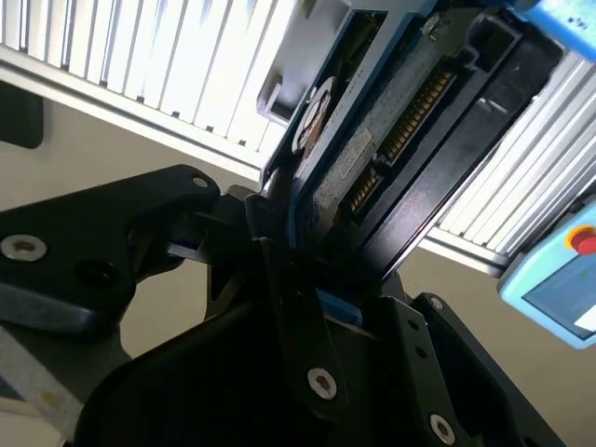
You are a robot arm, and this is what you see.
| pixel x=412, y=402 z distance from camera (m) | 0.07 |
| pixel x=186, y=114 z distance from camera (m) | 0.42 |
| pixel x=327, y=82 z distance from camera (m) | 0.16 |
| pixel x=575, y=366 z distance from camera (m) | 1.88 |
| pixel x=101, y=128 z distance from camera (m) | 1.23 |
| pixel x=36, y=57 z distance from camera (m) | 0.38 |
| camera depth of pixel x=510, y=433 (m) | 0.08 |
